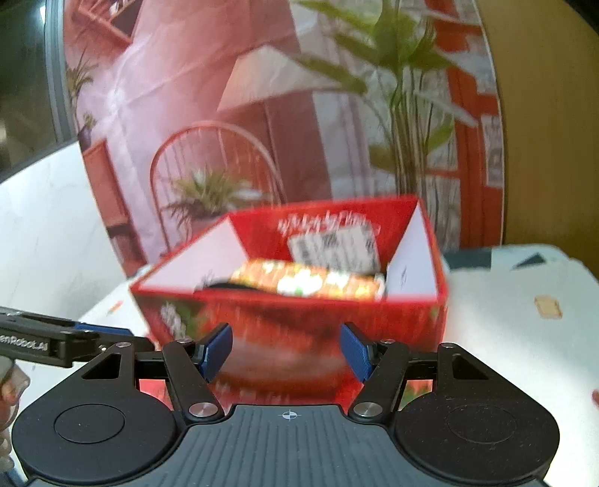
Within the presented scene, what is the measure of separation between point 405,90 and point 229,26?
16.72 inches

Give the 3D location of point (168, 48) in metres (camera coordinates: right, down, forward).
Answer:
(-0.312, -0.560, 0.529)

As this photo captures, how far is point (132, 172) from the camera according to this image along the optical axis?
757mm

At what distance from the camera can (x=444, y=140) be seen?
0.47m

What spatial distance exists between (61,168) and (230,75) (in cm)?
92.6

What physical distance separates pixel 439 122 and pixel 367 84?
0.542ft

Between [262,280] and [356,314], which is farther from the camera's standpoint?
[262,280]

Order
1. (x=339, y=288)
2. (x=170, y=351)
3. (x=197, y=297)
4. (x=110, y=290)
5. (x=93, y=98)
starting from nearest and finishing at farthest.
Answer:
(x=170, y=351)
(x=197, y=297)
(x=339, y=288)
(x=93, y=98)
(x=110, y=290)

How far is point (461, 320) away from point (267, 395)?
0.25m

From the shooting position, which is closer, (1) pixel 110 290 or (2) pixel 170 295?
(2) pixel 170 295

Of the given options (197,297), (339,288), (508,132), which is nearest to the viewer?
(197,297)

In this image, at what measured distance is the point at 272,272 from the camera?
377mm

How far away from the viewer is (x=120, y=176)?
779 millimetres

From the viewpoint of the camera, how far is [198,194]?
724mm

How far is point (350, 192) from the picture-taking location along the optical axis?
0.60 metres

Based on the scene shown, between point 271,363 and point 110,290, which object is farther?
point 110,290

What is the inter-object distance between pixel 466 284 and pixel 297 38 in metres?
0.57

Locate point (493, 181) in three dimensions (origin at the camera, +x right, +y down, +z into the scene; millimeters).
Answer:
(442, -168, 457)

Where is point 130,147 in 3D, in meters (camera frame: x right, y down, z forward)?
(-0.482, -0.350, 0.713)

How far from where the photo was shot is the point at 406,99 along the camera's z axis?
455mm

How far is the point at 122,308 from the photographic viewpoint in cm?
52.2

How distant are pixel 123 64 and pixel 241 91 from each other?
442 millimetres

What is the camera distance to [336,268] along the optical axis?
0.43 meters
